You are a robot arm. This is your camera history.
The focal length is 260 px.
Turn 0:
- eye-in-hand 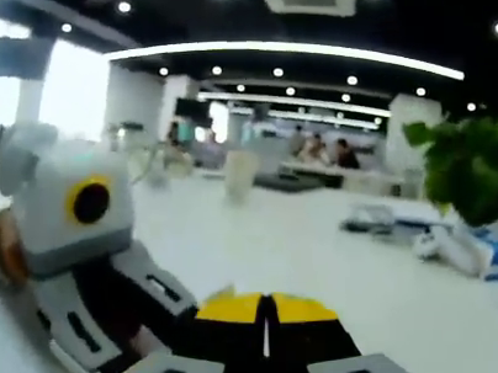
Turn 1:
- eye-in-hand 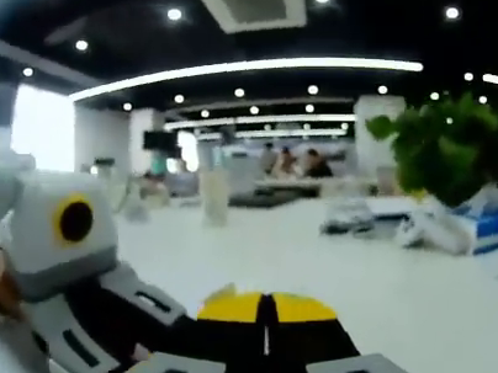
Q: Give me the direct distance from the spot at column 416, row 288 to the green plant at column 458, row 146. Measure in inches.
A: 9.4
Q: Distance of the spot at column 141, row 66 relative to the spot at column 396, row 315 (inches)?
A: 200.6
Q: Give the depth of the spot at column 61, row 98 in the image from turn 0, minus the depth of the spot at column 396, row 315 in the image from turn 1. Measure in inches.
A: 137.2
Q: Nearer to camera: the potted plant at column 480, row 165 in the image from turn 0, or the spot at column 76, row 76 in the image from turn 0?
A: potted plant at column 480, row 165 in the image from turn 0
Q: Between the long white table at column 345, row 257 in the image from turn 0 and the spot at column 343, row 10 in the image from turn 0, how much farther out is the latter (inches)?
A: 78.0
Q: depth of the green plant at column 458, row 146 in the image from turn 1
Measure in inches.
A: 12.2
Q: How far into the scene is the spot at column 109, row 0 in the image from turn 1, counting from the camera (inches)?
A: 86.3
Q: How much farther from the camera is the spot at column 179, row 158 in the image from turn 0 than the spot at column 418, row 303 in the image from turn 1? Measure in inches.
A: 32.0
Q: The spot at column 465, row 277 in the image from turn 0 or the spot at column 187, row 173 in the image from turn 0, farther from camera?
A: spot at column 187, row 173 in the image from turn 0
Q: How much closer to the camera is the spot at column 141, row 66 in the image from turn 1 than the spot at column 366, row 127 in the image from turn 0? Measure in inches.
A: 33.4
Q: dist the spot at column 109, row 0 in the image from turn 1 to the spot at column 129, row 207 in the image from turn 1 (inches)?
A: 119.6
